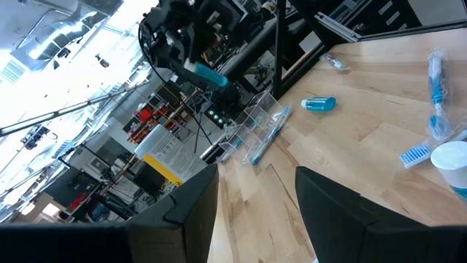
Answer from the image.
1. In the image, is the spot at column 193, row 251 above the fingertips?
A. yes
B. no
B.
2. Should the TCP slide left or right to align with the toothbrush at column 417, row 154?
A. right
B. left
A.
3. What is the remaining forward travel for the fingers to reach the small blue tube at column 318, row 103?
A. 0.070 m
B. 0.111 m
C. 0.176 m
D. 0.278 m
D.
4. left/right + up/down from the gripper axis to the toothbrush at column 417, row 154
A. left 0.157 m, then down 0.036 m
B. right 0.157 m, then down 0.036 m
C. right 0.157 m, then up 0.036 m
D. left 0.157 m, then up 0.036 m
B.
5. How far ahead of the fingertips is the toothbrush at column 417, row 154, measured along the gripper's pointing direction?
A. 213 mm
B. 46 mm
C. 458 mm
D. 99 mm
D.
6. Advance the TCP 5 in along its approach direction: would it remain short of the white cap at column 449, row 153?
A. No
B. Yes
A.
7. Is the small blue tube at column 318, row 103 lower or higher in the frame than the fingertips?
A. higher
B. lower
A.
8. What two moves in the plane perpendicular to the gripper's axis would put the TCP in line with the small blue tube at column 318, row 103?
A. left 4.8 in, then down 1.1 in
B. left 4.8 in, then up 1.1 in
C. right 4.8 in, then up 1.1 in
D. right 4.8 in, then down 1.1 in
D.
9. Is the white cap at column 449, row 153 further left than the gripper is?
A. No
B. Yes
A.
